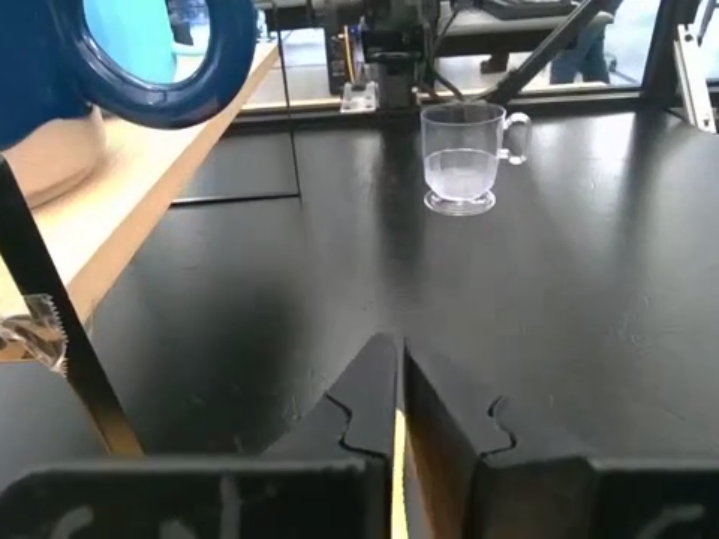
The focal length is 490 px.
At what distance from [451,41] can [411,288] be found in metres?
0.924

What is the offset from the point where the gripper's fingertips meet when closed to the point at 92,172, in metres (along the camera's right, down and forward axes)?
(-0.104, -0.054, 0.061)

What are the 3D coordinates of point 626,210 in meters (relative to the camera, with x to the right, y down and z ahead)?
(0.236, -0.052, 0.428)

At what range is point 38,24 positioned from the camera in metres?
0.135

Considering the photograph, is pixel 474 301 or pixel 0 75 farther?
pixel 474 301

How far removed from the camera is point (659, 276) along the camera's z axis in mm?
342

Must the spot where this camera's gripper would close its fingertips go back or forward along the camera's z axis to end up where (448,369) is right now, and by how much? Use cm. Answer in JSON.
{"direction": "back", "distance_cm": 2.5}

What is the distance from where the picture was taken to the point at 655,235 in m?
0.390

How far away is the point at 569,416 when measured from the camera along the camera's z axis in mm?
245

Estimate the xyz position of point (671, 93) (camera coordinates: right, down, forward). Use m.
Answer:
(0.431, -0.243, 0.669)

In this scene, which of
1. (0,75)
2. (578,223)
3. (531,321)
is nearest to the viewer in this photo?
(0,75)

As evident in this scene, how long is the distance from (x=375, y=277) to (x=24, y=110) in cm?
26.1

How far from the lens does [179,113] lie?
0.516 ft

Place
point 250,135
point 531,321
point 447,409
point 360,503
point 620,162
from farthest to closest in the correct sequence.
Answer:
point 250,135
point 620,162
point 531,321
point 447,409
point 360,503

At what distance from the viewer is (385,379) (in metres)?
0.080

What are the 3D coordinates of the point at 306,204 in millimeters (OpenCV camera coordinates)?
(-53, -65, 487)

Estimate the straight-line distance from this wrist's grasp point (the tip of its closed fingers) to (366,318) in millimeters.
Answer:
216

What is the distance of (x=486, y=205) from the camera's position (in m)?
0.456

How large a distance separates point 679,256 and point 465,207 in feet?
0.573

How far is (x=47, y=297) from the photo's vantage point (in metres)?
0.097

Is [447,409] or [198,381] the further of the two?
[198,381]

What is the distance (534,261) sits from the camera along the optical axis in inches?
14.58

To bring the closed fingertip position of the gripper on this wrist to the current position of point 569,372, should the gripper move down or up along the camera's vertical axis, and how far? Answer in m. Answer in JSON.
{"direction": "down", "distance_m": 0.037}

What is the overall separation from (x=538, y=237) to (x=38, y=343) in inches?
14.65

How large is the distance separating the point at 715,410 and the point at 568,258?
0.502 feet

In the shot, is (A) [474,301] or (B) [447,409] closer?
(B) [447,409]

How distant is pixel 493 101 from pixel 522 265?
17.20 inches
